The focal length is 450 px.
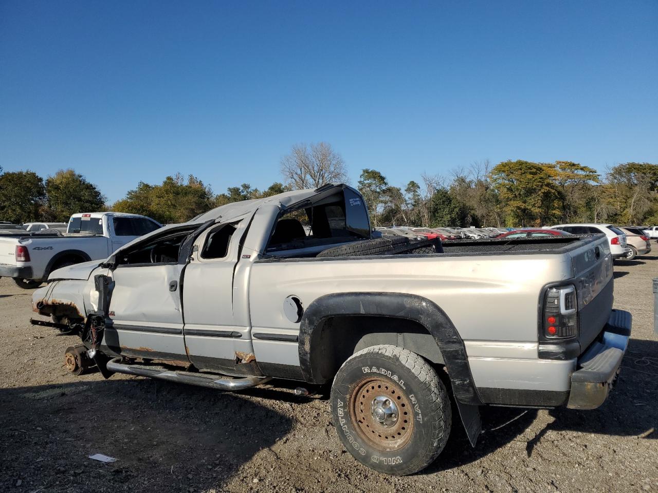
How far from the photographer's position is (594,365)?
251 cm

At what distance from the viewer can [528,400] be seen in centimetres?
252

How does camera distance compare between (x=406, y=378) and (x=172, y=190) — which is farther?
(x=172, y=190)

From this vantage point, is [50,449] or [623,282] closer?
[50,449]

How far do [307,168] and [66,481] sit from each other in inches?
1669

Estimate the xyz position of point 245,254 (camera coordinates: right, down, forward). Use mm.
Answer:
(-657, 67, 3525)

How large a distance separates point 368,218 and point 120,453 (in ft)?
11.3

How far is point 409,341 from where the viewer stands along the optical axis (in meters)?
3.04

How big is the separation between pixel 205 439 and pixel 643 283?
11842 millimetres

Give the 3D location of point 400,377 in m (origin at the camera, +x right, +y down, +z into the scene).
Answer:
(0.44, 0.82, 2.78)

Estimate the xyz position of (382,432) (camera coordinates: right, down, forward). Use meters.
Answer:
(0.35, 1.23, 2.94)

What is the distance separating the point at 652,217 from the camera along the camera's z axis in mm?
48406

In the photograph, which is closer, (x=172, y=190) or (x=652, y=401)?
(x=652, y=401)

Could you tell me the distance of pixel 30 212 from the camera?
1253 inches

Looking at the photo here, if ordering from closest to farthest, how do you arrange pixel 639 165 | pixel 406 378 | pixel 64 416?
pixel 406 378 < pixel 64 416 < pixel 639 165

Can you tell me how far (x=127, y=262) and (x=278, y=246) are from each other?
1715 millimetres

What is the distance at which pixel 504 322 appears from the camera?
8.14ft

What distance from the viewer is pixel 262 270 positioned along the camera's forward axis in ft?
11.0

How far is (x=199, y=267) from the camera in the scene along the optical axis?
12.2 ft

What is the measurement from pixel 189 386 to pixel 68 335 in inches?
138

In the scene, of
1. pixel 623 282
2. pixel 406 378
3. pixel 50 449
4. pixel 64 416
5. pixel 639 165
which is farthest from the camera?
pixel 639 165

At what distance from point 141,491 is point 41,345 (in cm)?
466

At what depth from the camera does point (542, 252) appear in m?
2.51
